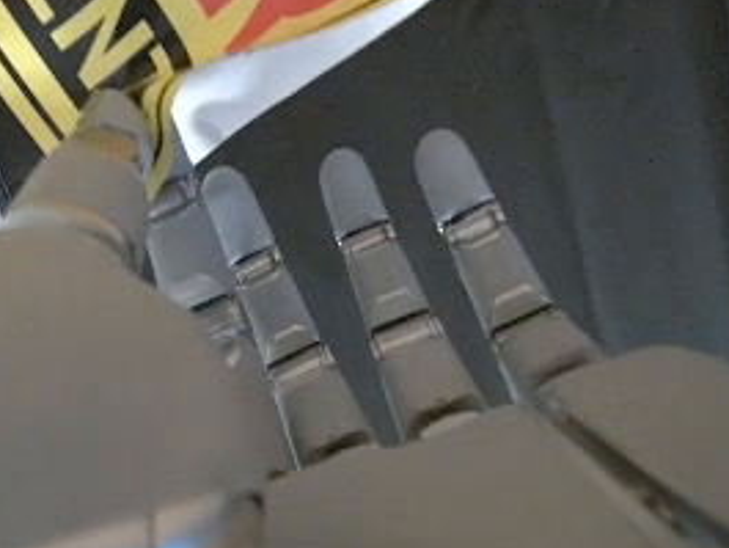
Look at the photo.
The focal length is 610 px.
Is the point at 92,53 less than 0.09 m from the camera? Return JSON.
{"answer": false}
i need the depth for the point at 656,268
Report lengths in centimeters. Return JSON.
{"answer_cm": 43.9}
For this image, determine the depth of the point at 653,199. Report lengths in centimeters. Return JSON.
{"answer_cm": 42.8}
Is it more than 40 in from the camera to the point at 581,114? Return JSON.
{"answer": false}
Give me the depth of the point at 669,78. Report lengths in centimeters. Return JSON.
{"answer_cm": 40.6}
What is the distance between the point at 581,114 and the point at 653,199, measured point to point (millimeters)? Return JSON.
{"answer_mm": 67}
